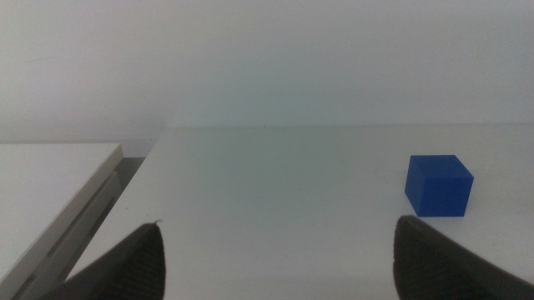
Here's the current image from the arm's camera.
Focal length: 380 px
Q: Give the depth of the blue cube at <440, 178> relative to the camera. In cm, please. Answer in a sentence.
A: Its depth is about 38.9 cm.
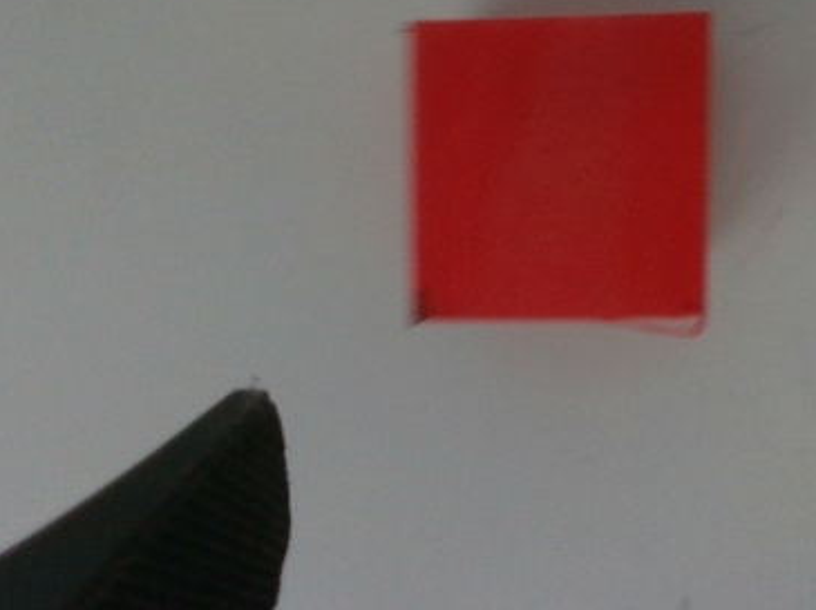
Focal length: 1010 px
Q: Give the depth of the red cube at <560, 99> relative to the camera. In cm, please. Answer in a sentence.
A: Its depth is about 16.7 cm.
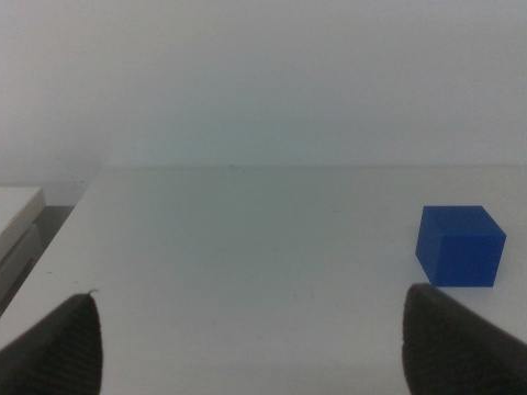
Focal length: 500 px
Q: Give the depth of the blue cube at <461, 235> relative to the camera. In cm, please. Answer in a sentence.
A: Its depth is about 39.0 cm.
